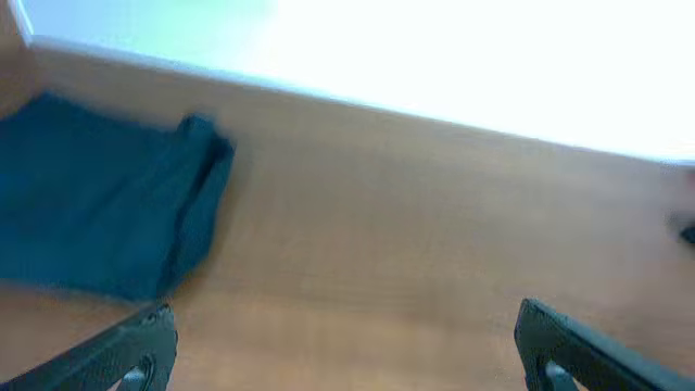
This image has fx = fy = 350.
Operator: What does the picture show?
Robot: A dark blue cloth lies on a brown wooden-looking surface, with two dark gripper fingers at the bottom and a very bright area at the top.
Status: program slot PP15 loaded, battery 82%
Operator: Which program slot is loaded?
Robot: Program slot PP15 is loaded.
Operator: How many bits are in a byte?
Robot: Eight bits
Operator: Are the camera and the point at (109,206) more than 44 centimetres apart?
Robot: nope
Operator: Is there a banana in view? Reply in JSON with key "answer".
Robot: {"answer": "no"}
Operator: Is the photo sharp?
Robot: No, the whole image looks soft and blurry.
